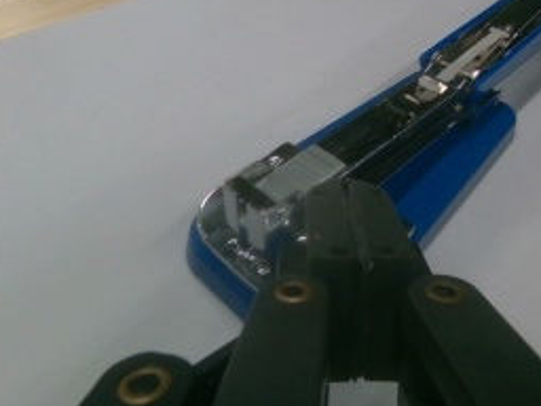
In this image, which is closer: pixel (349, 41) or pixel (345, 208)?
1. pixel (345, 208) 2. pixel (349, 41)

1.

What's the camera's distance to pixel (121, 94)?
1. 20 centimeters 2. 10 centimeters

1.

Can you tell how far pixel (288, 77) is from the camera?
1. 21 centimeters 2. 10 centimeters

1.

